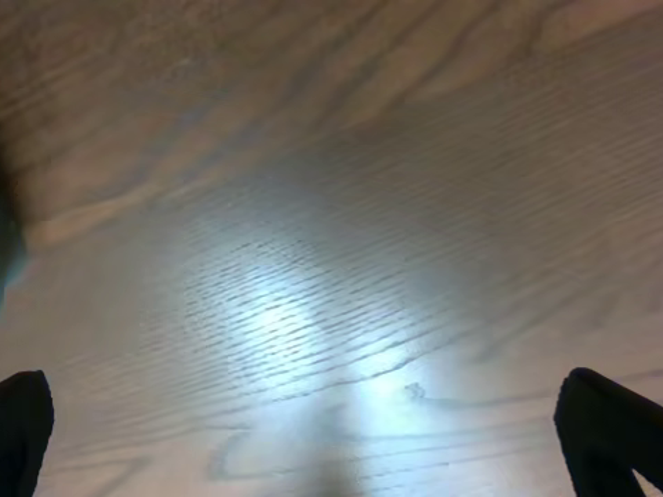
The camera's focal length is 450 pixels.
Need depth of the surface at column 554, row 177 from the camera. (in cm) 26.0 cm
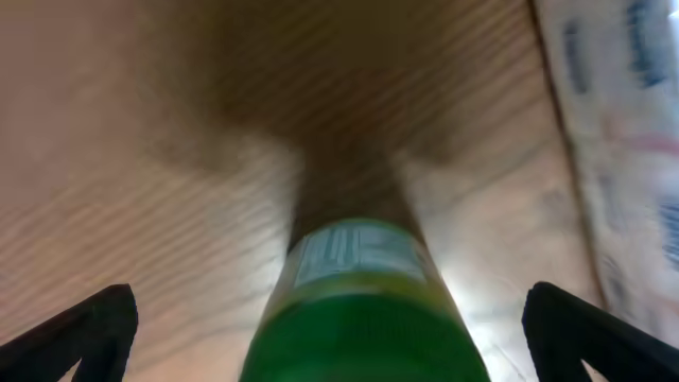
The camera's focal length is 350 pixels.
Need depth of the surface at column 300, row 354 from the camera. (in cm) 7.1 cm
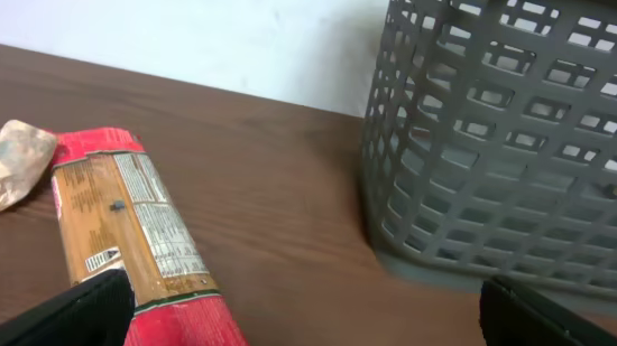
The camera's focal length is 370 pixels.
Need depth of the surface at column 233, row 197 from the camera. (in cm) 38.1 cm
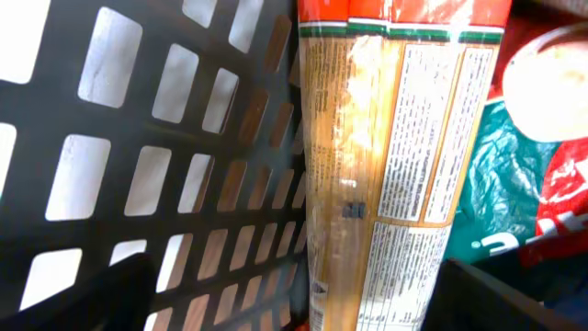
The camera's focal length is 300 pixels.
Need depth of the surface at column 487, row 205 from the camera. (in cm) 13.9 cm
